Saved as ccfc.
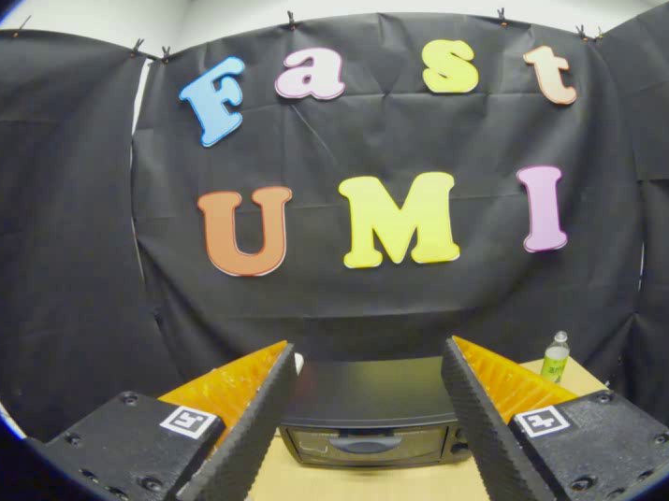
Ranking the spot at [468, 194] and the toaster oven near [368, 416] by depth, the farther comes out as the spot at [468, 194].
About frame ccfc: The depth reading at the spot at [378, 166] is 86.9 cm.
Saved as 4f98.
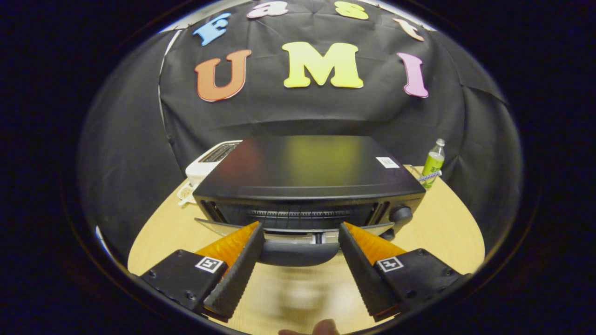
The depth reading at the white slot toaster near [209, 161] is 33.3 cm.
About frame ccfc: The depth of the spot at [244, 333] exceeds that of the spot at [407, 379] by 43.6 cm.
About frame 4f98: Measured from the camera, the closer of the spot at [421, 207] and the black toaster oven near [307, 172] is the black toaster oven near [307, 172].
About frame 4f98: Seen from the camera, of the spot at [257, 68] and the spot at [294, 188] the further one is the spot at [257, 68].
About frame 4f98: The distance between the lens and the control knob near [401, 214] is 16.5 cm.
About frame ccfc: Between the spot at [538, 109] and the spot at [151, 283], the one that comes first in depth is the spot at [538, 109].
